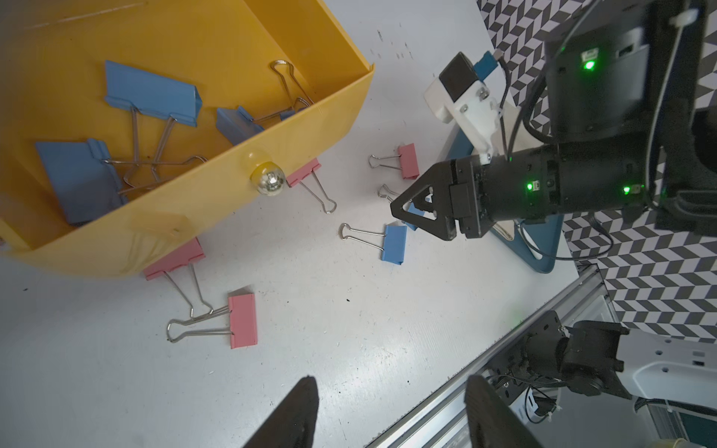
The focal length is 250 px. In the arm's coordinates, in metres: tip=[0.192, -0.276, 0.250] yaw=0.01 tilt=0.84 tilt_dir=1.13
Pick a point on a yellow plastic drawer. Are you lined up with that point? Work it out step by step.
Yellow plastic drawer: pixel (318, 124)
Where the gripper would land if it went straight down: (294, 334)
Gap right in the picture ≈ -0.016 m (measured parallel to the ground, though from here the point appears right of the landing spot)
Gap up in the picture ≈ 0.153 m
Picture right, in the arm's axes = (cos(yaw), sin(yaw)) = (cos(0.01), sin(0.01)) = (1.000, 0.010)
Picture up, in the arm's axes = (-sin(yaw), cos(yaw)) = (-0.010, 1.000)
Move = gap right × picture right + gap up × picture up = -0.016 × (1.000, 0.010) + 0.153 × (-0.010, 1.000) = (-0.018, 0.153) m
New position = tip + move = (0.192, -0.276) + (-0.018, 0.153) = (0.174, -0.123) m
Distance to move = √((-0.018)² + 0.153²) = 0.154 m
Lined up (within 0.02 m)? 0.154 ≥ 0.02, so no
